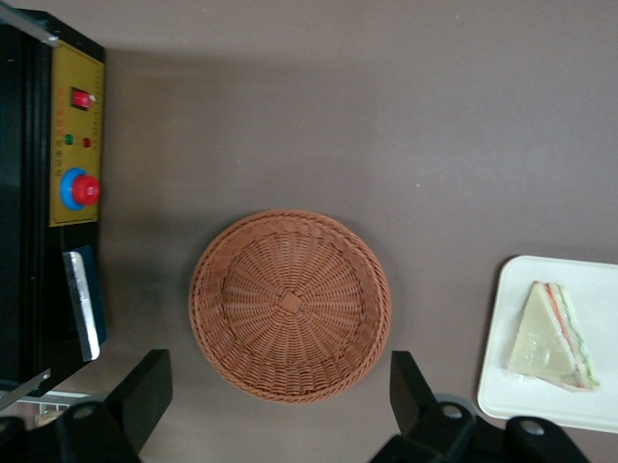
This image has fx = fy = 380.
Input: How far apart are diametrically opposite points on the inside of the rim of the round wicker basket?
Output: 27.3 cm
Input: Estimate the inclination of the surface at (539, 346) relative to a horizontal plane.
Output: 5 degrees
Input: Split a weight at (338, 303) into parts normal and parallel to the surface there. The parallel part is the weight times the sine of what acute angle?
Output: 1 degree
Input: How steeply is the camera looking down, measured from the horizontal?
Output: 81 degrees
